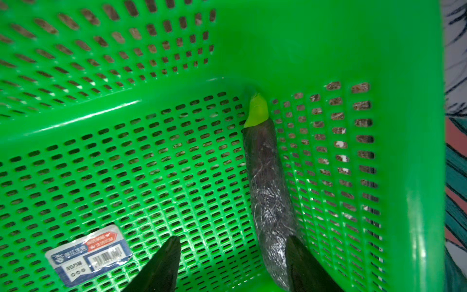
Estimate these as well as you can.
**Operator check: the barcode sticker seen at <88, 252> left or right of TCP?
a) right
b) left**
b)

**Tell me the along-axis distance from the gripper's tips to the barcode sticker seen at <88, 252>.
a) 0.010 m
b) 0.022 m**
b)

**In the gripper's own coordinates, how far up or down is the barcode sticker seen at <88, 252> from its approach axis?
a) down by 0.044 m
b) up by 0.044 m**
a)

